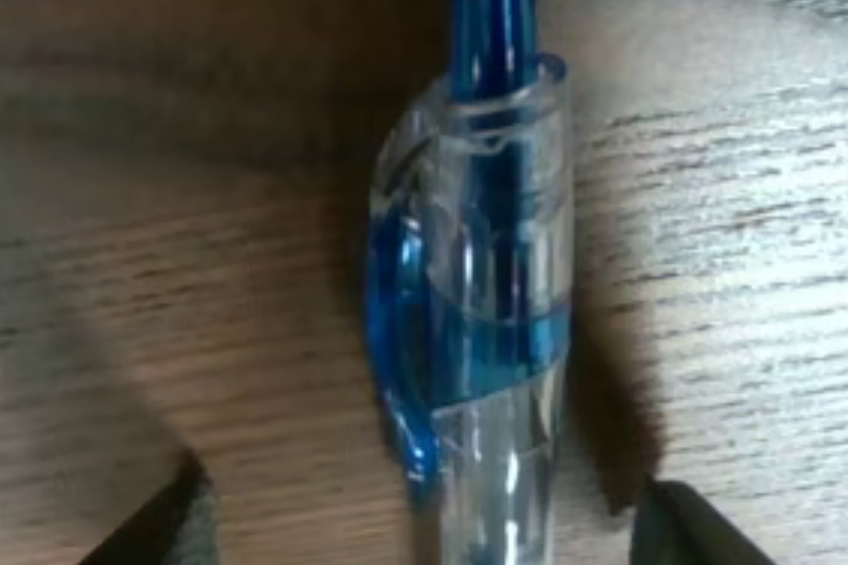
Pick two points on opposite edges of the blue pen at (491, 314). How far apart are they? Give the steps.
True size ≈ 1.6 cm
Edge pixels: (367, 309), (565, 317)
Size in the image = √((565 - 367)² + (317 - 309)²) = 198 px
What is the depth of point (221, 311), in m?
0.083
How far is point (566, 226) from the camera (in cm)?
7.4
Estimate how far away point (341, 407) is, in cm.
8.9
